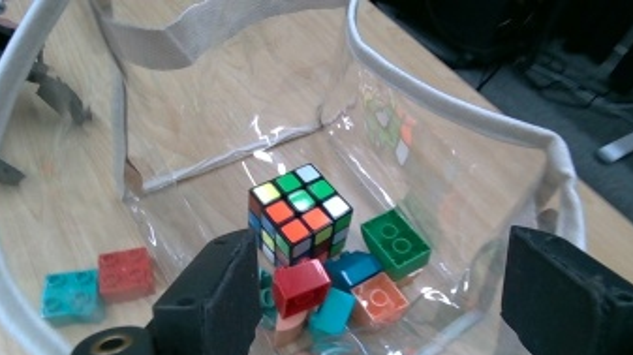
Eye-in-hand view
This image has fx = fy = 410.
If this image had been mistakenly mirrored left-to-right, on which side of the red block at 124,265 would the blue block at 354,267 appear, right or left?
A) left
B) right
A) left
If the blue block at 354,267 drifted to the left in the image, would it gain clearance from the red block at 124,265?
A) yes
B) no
B) no
